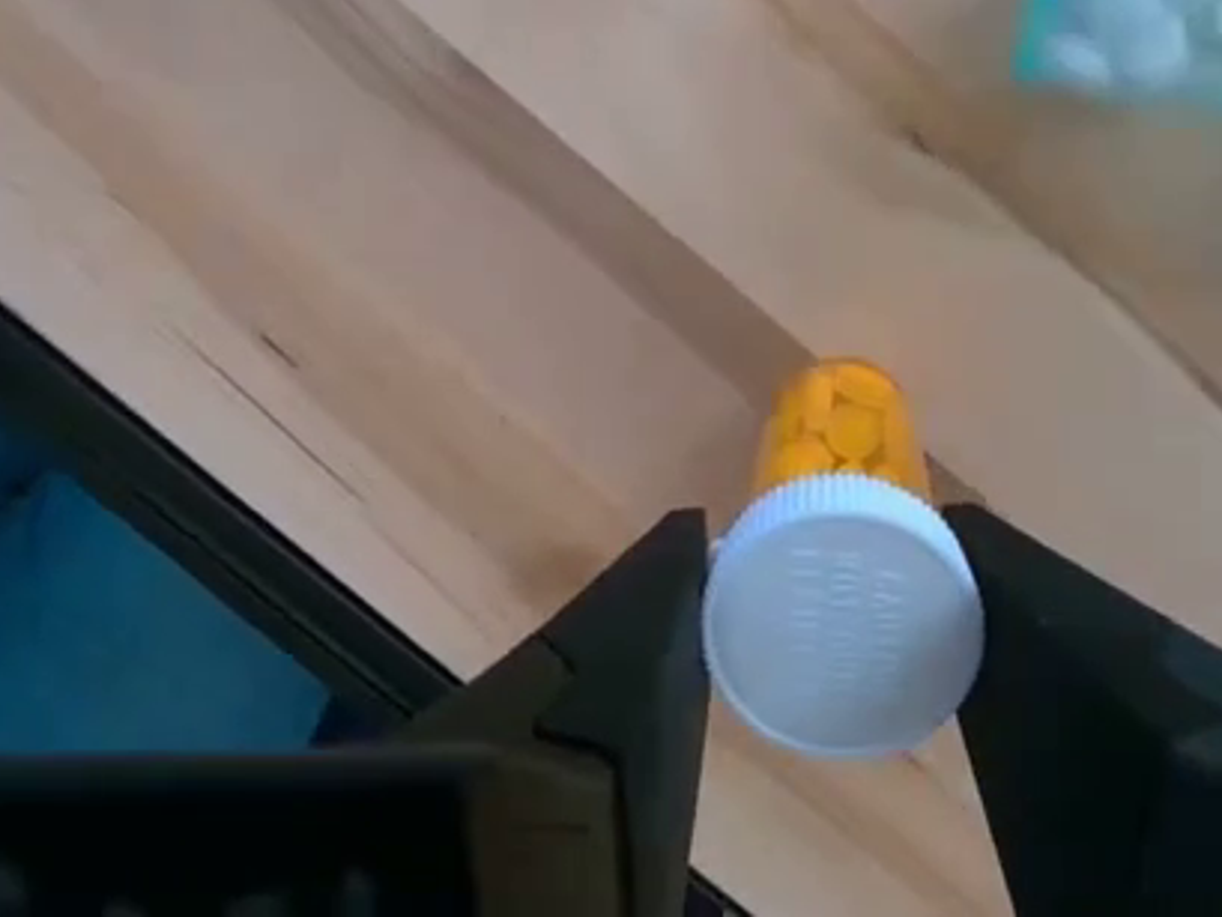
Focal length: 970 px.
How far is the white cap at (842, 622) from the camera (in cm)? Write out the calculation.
Actual span ≈ 2.6 cm
Opposite edges: (842, 476), (842, 754)
Span in pixels = 754 - 476 = 278 px
Depth = focal length · actual span / span in pixels = 970 · 2.6 / 278 = 9.1 cm
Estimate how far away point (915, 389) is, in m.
0.156
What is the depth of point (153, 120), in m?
0.161
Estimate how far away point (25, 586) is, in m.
0.421
